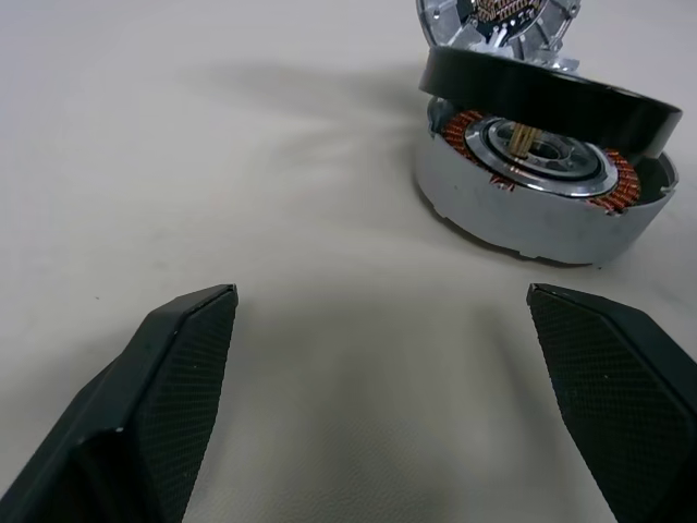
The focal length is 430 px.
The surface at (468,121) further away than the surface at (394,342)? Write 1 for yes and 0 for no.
1

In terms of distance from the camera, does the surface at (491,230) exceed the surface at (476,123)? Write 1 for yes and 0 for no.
0

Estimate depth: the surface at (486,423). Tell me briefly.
Depth: 4.2 inches.

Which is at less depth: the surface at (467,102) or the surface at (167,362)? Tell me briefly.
the surface at (167,362)

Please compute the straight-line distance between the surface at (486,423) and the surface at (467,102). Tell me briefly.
Roughly 3.6 inches in a straight line.

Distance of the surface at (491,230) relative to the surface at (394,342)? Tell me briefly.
Approximately 2.3 inches.

